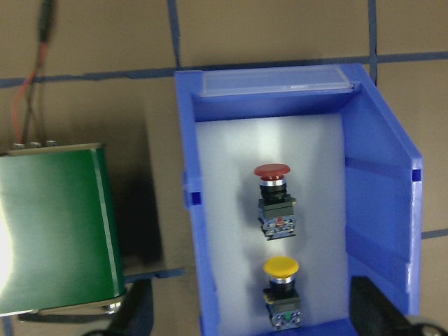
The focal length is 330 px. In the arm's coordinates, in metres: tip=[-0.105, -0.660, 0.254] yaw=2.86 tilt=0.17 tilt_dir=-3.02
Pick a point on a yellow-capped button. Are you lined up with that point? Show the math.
Yellow-capped button: at (281, 267)
Spot straight below the gripper: (208, 211)
Error right in the picture ≈ 0.077 m
Error up in the picture ≈ -0.064 m
Picture right, in the arm's axes = (cos(yaw), sin(yaw)) = (cos(2.86), sin(2.86)) = (-0.961, 0.278)
Picture up, in the arm's axes = (-sin(yaw), cos(yaw)) = (-0.278, -0.961)
Move = error right × picture right + error up × picture up = 0.077 × (-0.961, 0.278) + (-0.064) × (-0.278, -0.961) = (-0.056, 0.083) m
New position = tip + move = (-0.105, -0.660) + (-0.056, 0.083) = (-0.161, -0.577) m
Length of the move = √((-0.056)² + 0.083²) = 0.100 m
Lined up (within 0.02 m)? 0.100 ≥ 0.02, so no
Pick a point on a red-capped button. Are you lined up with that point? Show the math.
Red-capped button: at (273, 171)
Spot straight below the gripper: (208, 211)
Error right in the picture ≈ 0.064 m
Error up in the picture ≈ 0.045 m
Picture right, in the arm's axes = (cos(yaw), sin(yaw)) = (cos(2.86), sin(2.86)) = (-0.961, 0.278)
Picture up, in the arm's axes = (-sin(yaw), cos(yaw)) = (-0.278, -0.961)
Move = error right × picture right + error up × picture up = 0.064 × (-0.961, 0.278) + 0.045 × (-0.278, -0.961) = (-0.074, -0.025) m
New position = tip + move = (-0.105, -0.660) + (-0.074, -0.025) = (-0.179, -0.685) m
Length of the move = √((-0.074)² + (-0.025)²) = 0.078 m
Lined up (within 0.02 m)? 0.078 ≥ 0.02, so no
